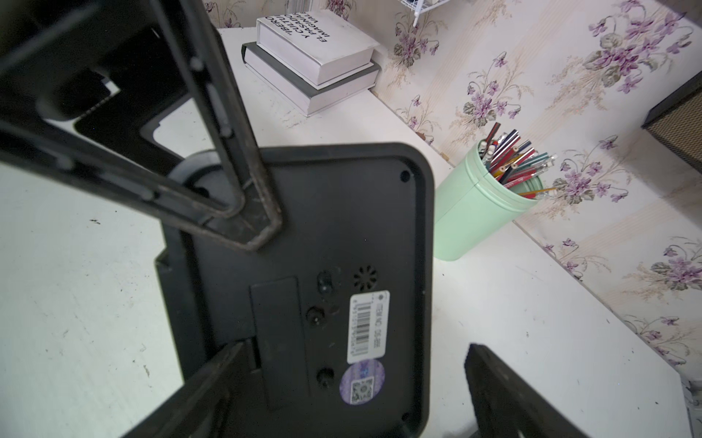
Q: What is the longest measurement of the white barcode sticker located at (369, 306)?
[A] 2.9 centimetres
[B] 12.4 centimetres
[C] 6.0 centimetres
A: [A]
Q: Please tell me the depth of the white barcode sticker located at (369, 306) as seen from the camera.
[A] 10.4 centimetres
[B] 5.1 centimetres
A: [A]
